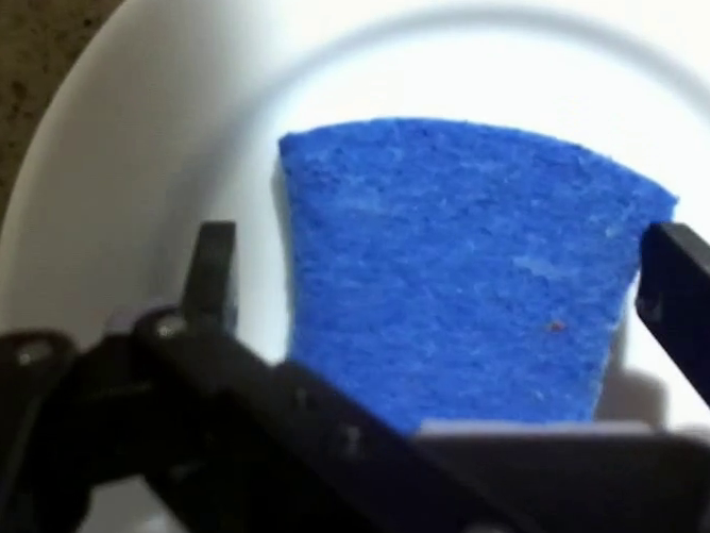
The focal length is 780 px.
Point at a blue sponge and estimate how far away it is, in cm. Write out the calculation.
Pixel: (467, 223)
Endpoints: (294, 280), (637, 263)
Span in pixels = sqrt((637 - 294)**2 + (280 - 263)**2) = 343 px
Actual span ~ 7.3 cm
Distance = focal length * actual span / span in pixels = 780 * 7.3 / 343 = 16.6 cm
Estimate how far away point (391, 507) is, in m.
0.073
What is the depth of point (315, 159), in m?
0.168
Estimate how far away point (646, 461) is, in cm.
9.1
